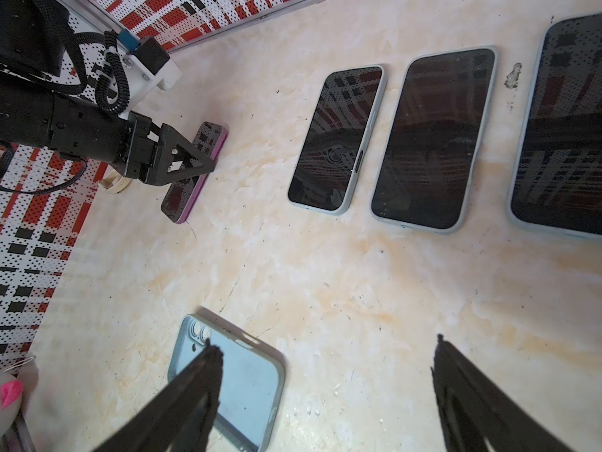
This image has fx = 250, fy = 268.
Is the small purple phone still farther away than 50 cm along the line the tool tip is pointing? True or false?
False
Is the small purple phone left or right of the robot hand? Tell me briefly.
It's left for the small purple phone.
